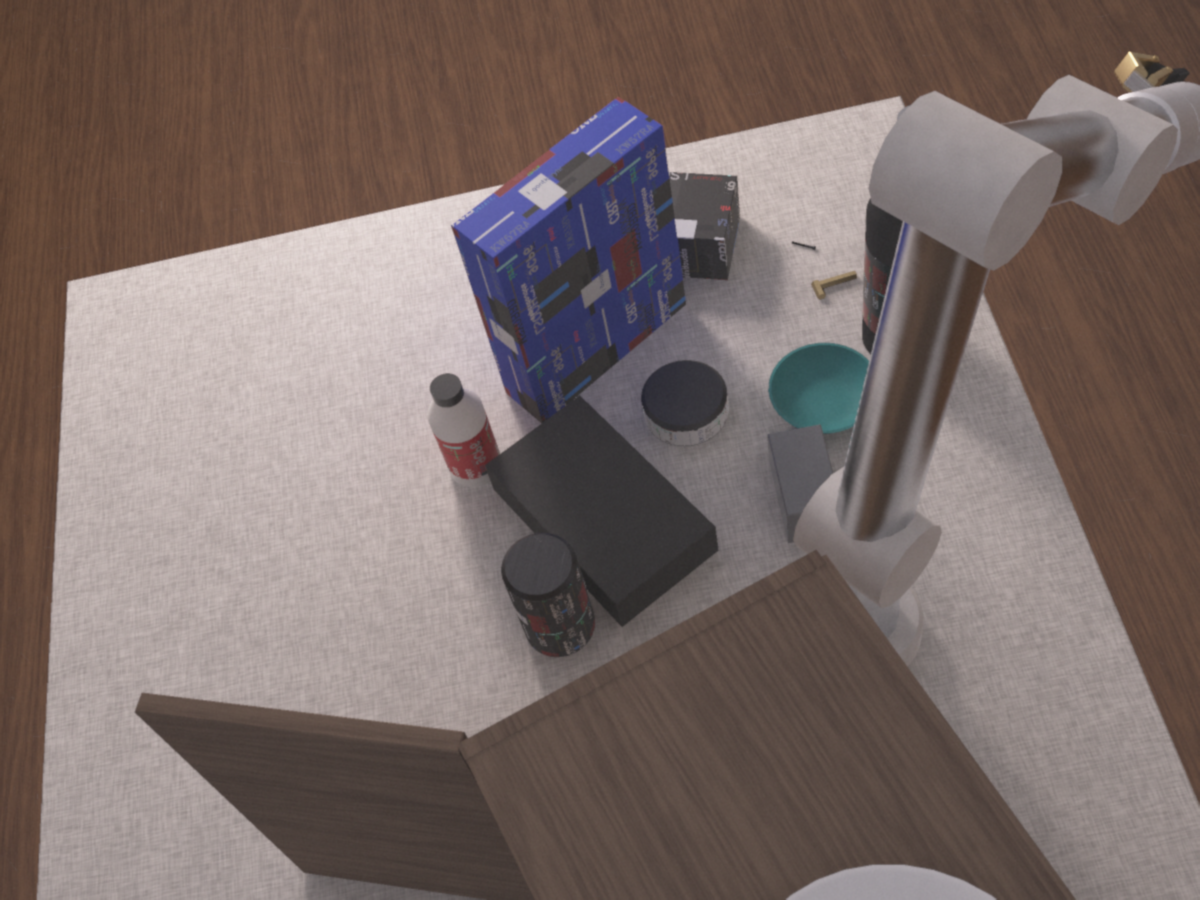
For this image, determine the depth of the block at (797, 470). In m, please.
=> about 1.31 m
What is the Euclidean distance between the box at (604, 508) and point (252, 697)? In m, please.
=> about 0.37 m
Taking depth into account, what's the distance between the bottle at (461, 430) and the block at (797, 470)? In m, please.
=> about 0.31 m
Is the bottle at (461, 430) less than 0.6 m out from the lens? (yes/no)
=> no
